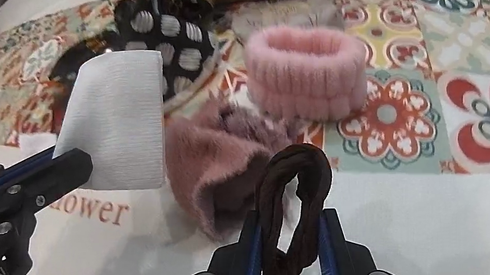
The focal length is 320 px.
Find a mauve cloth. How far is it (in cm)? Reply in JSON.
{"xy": [217, 154], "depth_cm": 17.2}
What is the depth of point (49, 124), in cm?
27.0
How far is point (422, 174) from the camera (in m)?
0.20
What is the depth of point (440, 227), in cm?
17.7
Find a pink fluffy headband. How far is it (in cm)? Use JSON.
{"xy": [309, 74], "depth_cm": 19.8}
